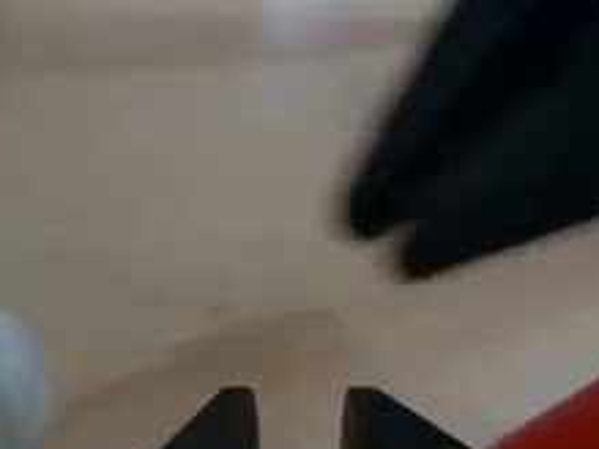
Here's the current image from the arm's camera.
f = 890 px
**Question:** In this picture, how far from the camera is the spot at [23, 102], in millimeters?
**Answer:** 289 mm

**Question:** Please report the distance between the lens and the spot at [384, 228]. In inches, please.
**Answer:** 4.9 in

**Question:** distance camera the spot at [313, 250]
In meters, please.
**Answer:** 0.331 m

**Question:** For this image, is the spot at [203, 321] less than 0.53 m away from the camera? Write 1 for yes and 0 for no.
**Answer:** 1

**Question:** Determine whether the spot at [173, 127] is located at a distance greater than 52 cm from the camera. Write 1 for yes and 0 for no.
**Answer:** 0

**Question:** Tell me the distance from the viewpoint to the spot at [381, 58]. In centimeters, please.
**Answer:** 46.0 cm

